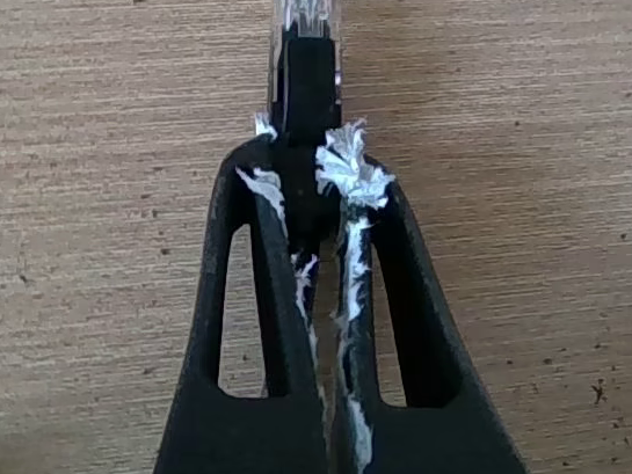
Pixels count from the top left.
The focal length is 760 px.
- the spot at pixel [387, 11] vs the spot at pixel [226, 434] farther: spot at pixel [387, 11]
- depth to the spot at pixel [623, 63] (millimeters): 165
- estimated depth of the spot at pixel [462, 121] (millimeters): 157
